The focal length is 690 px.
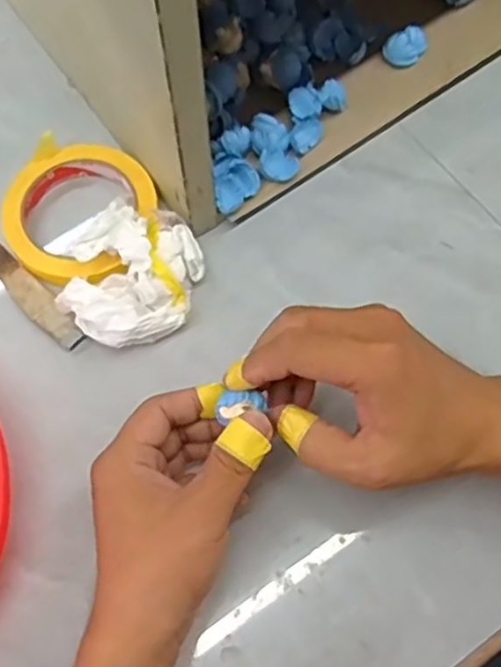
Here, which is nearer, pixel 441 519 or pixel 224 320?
pixel 441 519

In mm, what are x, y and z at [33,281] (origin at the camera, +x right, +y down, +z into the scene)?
(-146, -34, 473)

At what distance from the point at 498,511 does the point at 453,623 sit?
7.1 cm

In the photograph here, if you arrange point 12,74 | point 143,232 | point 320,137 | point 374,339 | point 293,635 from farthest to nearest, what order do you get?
1. point 12,74
2. point 320,137
3. point 143,232
4. point 293,635
5. point 374,339

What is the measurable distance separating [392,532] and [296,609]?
0.072m

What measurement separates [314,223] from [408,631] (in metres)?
0.272

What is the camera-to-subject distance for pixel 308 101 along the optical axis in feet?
1.656

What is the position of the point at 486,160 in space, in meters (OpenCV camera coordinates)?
(0.168, -0.121, 0.511)

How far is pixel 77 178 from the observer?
0.512m

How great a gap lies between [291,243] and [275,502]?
179mm

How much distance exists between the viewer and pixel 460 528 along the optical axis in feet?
1.326

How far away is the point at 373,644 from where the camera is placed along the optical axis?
15.02 inches

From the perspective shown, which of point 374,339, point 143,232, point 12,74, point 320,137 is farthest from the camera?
point 12,74

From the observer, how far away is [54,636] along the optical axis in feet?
1.266

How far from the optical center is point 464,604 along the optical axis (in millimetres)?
393

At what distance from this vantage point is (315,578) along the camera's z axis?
1.297ft

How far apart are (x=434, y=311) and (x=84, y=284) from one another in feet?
0.757

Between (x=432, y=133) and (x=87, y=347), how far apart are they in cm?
29.2

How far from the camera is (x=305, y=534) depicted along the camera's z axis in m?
0.406

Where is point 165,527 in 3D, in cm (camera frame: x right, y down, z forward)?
(-4.1, 9.5, 32.9)

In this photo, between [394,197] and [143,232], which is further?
[394,197]

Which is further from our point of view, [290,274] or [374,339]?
[290,274]

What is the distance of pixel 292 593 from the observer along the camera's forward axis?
39.1 centimetres
